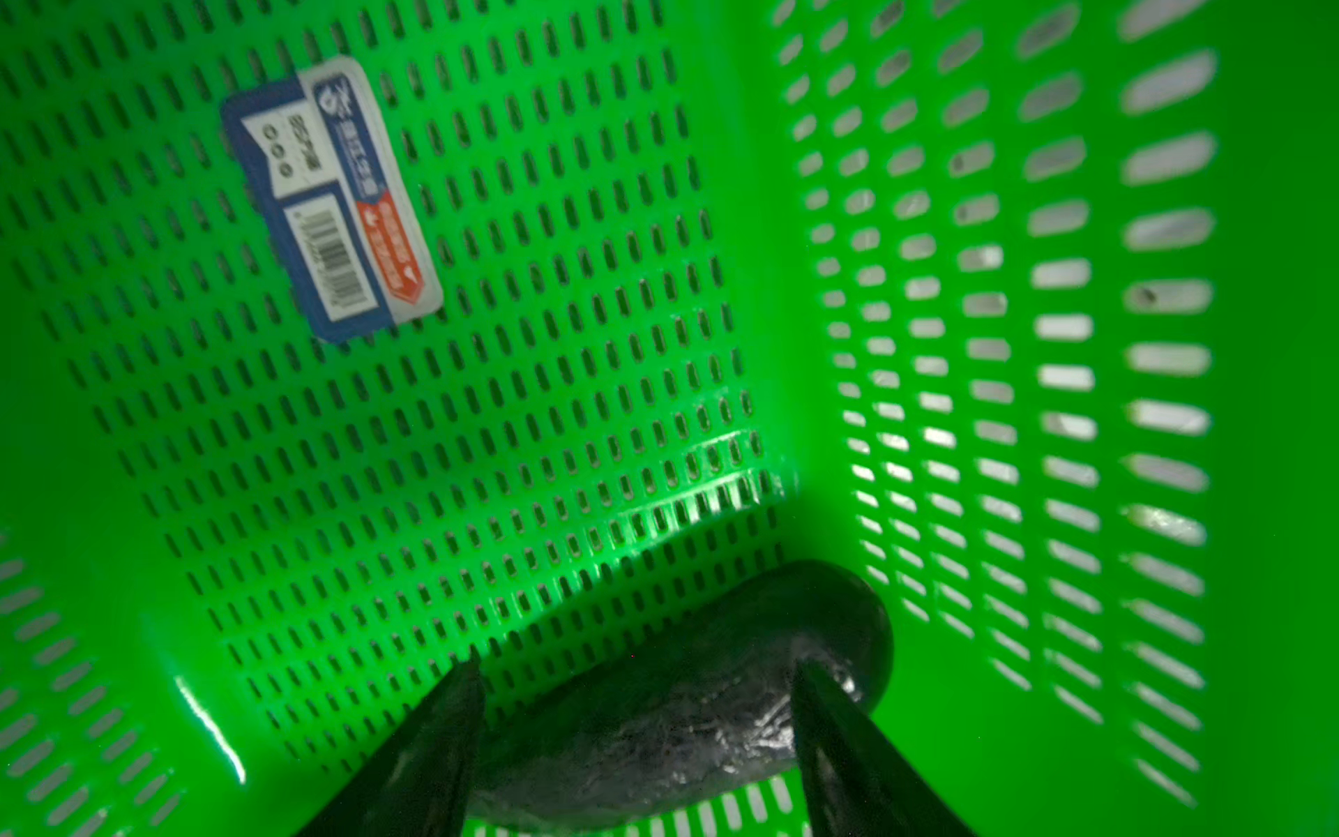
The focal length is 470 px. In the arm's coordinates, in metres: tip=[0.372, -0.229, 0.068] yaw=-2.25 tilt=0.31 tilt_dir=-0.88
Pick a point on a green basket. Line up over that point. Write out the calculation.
Green basket: at (890, 283)
Going straight down, the gripper lands at: (636, 565)
Gap right in the picture ≈ 0.057 m
Gap up in the picture ≈ 0.077 m
Picture right, in the arm's axes = (cos(yaw), sin(yaw)) = (cos(-2.25), sin(-2.25)) = (-0.628, -0.778)
Picture up, in the arm's axes = (-sin(yaw), cos(yaw)) = (0.778, -0.628)
Move = gap right · picture right + gap up · picture up = 0.057 · (-0.628, -0.778) + 0.077 · (0.778, -0.628) = (0.024, -0.093) m
Goal = tip + move = (0.372, -0.229) + (0.024, -0.093) = (0.396, -0.322) m
Length of the move = √(0.024² + (-0.093)²) = 0.096 m
Lined up before the move (within 0.02 m)? 0.096 ≥ 0.02, so no
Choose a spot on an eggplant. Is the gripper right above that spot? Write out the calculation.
Eggplant: at (667, 727)
Going straight down, the gripper lands at: (636, 565)
Gap right in the picture ≈ 0.007 m
Gap up in the picture ≈ -0.033 m
Picture right, in the arm's axes = (cos(yaw), sin(yaw)) = (cos(-2.25), sin(-2.25)) = (-0.628, -0.778)
Picture up, in the arm's axes = (-sin(yaw), cos(yaw)) = (0.778, -0.628)
Move = gap right · picture right + gap up · picture up = 0.007 · (-0.628, -0.778) + (-0.033) · (0.778, -0.628) = (-0.030, 0.015) m
Goal = tip + move = (0.372, -0.229) + (-0.030, 0.015) = (0.342, -0.214) m
Length of the move = √((-0.030)² + 0.015²) = 0.034 m
Lined up (within 0.02 m)? 0.034 ≥ 0.02, so no
